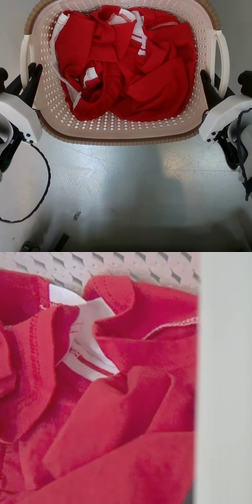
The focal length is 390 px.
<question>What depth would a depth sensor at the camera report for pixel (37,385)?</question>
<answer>23.9 cm</answer>
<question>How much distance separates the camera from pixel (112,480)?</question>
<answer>16.9 cm</answer>
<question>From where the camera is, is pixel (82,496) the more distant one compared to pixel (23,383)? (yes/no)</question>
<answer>no</answer>
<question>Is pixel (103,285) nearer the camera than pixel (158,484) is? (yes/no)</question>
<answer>no</answer>
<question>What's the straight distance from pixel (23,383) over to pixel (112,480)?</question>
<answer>9.9 cm</answer>
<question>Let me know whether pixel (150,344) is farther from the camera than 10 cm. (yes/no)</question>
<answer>yes</answer>
